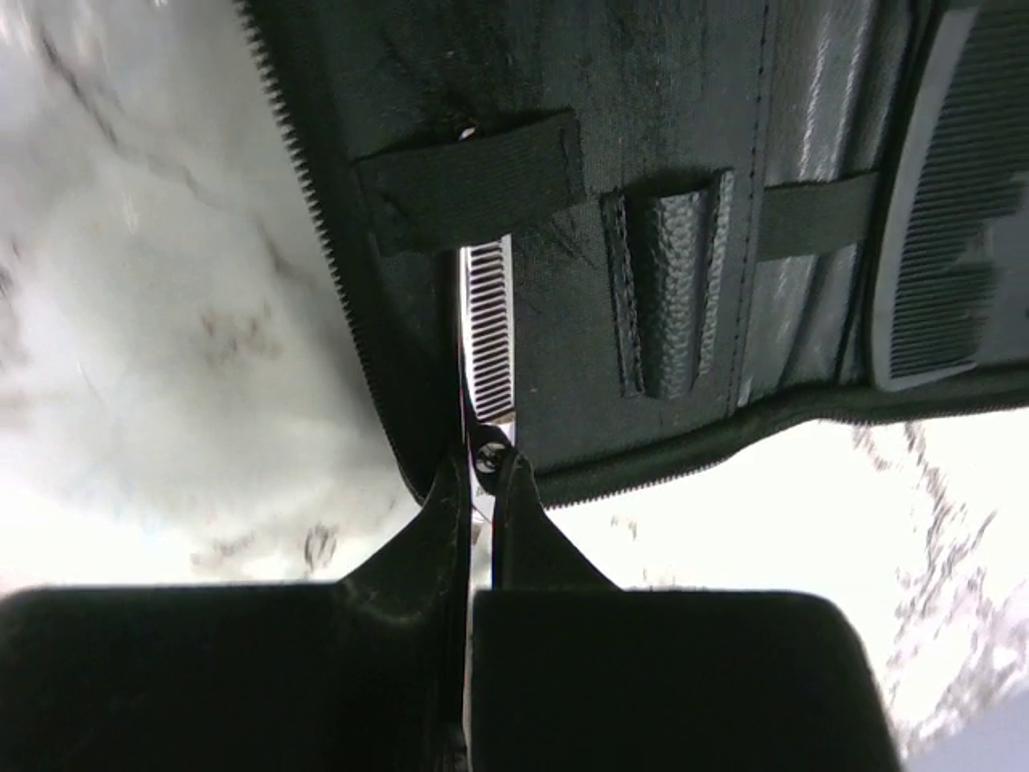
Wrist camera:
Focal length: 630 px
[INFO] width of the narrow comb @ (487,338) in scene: 1 cm
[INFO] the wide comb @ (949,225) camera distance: 16 cm
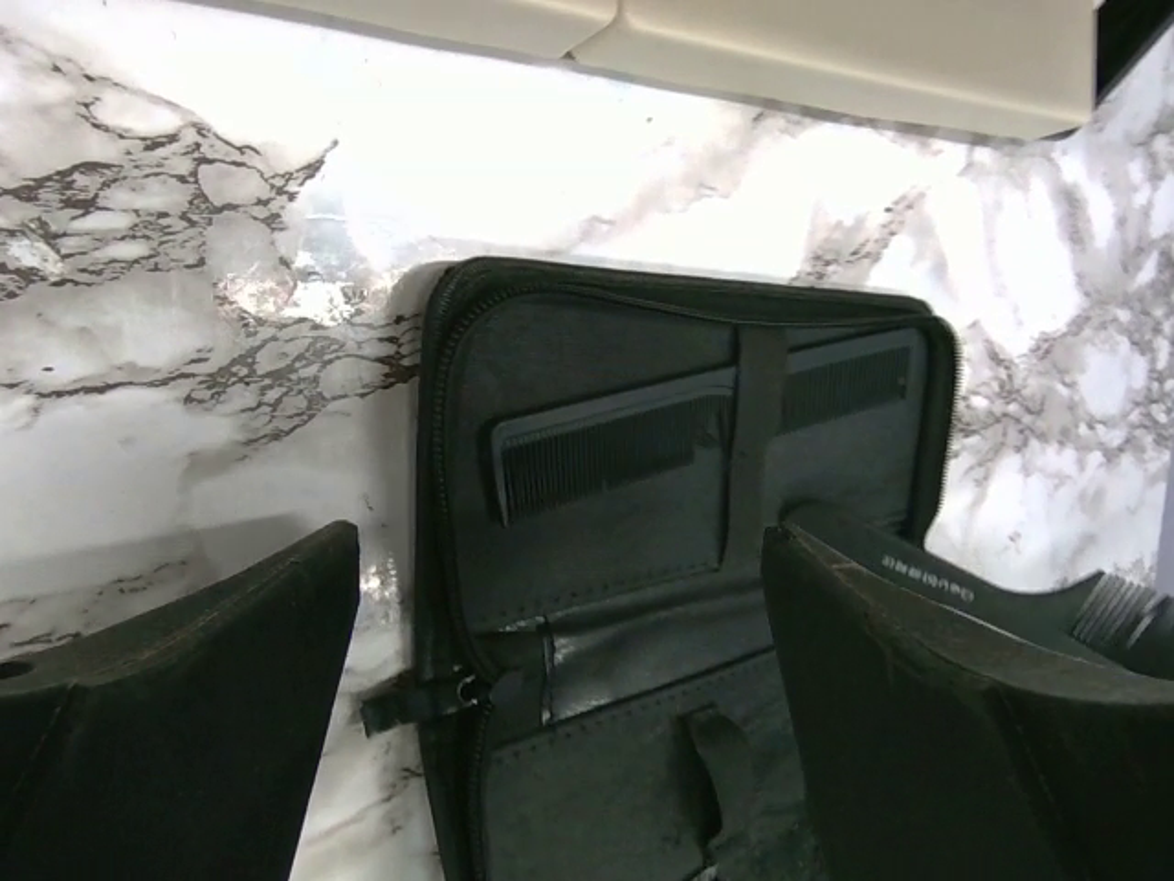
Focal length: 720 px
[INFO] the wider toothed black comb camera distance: 19 cm
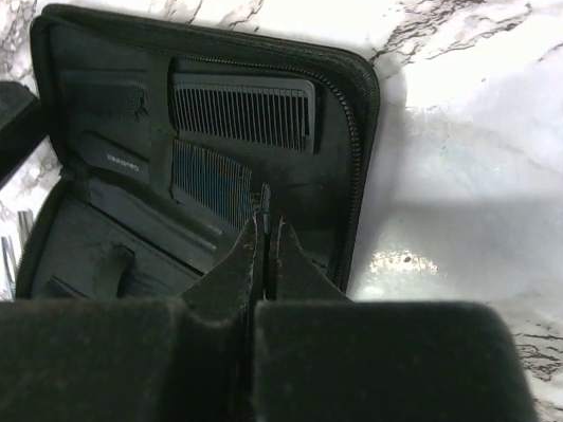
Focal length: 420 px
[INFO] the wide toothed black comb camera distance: 18 cm
